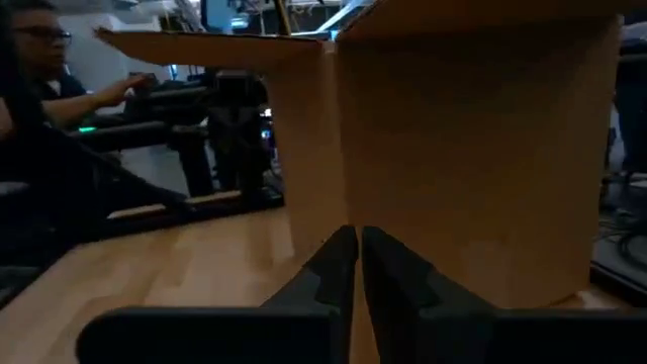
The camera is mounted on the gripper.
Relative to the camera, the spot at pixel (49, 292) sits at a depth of 51 cm.
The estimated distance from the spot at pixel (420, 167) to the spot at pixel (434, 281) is 16 cm.
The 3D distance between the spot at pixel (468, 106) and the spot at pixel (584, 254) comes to 22 cm.
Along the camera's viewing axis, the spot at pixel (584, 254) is 31 cm out.
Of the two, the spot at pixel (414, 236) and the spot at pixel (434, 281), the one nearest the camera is the spot at pixel (434, 281).
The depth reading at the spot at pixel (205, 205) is 74 cm.
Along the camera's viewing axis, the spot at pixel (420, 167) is 22 cm out.
